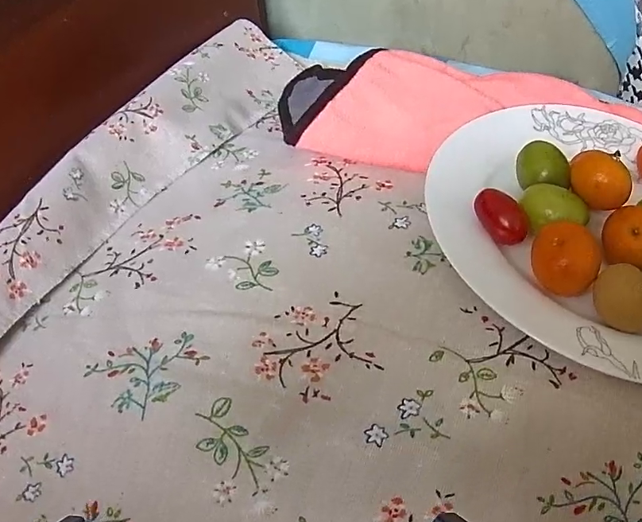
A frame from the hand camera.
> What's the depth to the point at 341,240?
~30.5 cm.
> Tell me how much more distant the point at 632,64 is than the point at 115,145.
~15.4 cm.
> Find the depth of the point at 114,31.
~35.7 cm.
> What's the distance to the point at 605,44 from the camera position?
~41.5 cm.
